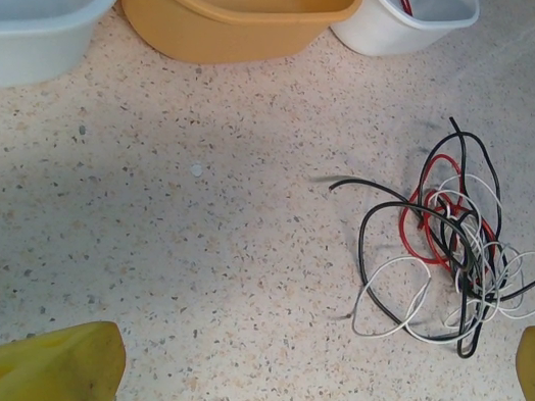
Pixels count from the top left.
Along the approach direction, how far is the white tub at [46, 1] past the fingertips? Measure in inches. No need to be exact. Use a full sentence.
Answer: The gripper's remaining advance to be level with the white tub at [46, 1] is 7 in.
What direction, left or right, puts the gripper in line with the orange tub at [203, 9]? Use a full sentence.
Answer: To bring the tool in line with the orange tub at [203, 9], nudge it left.
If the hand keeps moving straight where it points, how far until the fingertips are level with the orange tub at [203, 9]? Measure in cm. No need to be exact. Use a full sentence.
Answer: The orange tub at [203, 9] lies ahead of the gripper tips, along the gripper axis, by 15 cm.
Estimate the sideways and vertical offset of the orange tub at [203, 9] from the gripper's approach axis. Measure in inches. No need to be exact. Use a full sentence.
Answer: To line the gripper up with the orange tub at [203, 9] in its own frame, it should move 2 in left and 3 in up.
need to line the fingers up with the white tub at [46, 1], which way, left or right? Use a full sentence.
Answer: To line up with the white tub at [46, 1], the gripper must shift left.
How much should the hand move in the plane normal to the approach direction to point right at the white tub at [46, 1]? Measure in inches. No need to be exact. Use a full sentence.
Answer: To center the white tub at [46, 1] on the tool axis, the gripper moves 6 in left and 3 in up.
